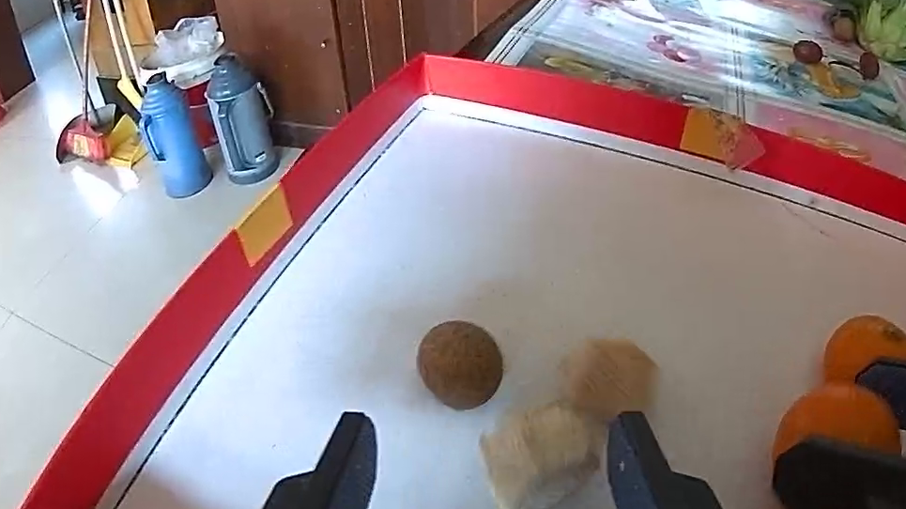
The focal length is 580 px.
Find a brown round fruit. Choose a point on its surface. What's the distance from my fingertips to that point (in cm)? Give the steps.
Where the fingertips would meet: at (487, 433), depth ≈ 13.1 cm
Brown round fruit: at (459, 365), depth ≈ 14.5 cm
Forward = object depth - fingertip depth = 14.5 - 13.1 = 1.4 cm
Right of the fingertips ≈ -0.7 cm
Down from the fingertips ≈ -1.4 cm
Total distance = sqrt(forward^2 + right^2 + down^2) = sqrt(1.4^2 + (-0.7)^2 + (-1.4)^2) = 2.1 cm
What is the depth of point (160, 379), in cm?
14.1
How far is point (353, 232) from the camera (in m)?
0.203
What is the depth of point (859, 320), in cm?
15.1
